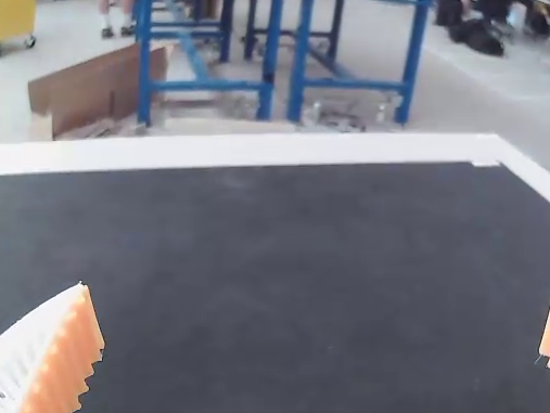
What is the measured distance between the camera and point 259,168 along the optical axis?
0.98 meters

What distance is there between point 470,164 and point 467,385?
0.62 metres

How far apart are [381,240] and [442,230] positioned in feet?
0.35

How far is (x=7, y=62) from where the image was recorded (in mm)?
4638

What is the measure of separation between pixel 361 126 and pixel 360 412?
3.44m

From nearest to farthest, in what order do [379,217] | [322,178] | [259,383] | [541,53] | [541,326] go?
[259,383]
[541,326]
[379,217]
[322,178]
[541,53]

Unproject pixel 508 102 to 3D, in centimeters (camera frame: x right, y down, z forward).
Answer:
(208.0, -94.1, 499.2)

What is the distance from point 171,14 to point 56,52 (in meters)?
1.48

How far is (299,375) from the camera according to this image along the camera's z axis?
555 millimetres

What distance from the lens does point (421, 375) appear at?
56.5 centimetres

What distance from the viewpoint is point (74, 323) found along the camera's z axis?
0.392 ft

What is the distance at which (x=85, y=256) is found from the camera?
27.57 inches

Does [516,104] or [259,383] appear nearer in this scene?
[259,383]

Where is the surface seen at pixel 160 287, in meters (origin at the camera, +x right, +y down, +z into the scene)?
(-0.131, 0.091, 0.661)

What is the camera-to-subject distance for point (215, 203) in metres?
0.86

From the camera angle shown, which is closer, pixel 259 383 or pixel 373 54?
pixel 259 383

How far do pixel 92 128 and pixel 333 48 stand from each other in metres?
2.51

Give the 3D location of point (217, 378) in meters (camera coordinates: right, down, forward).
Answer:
(-0.056, 0.161, 0.540)

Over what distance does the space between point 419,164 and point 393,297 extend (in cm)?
43.8

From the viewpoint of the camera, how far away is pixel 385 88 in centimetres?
377.0

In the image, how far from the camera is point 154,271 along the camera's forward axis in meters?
0.69

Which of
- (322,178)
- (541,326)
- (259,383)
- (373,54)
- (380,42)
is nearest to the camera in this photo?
(259,383)

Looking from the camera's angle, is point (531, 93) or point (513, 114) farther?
point (531, 93)
